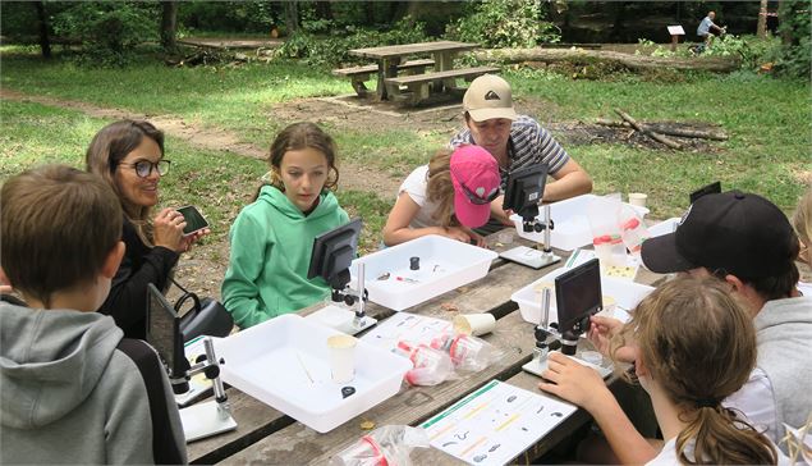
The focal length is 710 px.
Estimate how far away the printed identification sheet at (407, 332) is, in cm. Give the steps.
Endpoints: (362, 335), (452, 331)
Actual size ≈ 27.5 cm
Size in pixels = √((452 − 362)² + (335 − 331)²) = 90 px
Depth = focal length × actual size ÷ size in pixels = 710 × 27.5 ÷ 90 = 216.9 cm
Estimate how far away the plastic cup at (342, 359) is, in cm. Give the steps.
Endpoints: (342, 334), (342, 384)
Actual size ≈ 12.7 cm
Size in pixels = 384 − 334 = 50 px
Depth = focal length × actual size ÷ size in pixels = 710 × 12.7 ÷ 50 = 180.3 cm
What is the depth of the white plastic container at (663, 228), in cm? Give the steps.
Endpoints: (646, 233), (681, 221)
Actual size ≈ 15.8 cm
Size in pixels = √((681 − 646)² + (233 − 221)²) = 37 px
Depth = focal length × actual size ÷ size in pixels = 710 × 15.8 ÷ 37 = 303.2 cm
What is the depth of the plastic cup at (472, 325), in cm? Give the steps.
Endpoints: (454, 325), (496, 323)
Actual size ≈ 13.0 cm
Size in pixels = √((496 − 454)² + (325 − 323)²) = 42 px
Depth = focal length × actual size ÷ size in pixels = 710 × 13.0 ÷ 42 = 219.8 cm
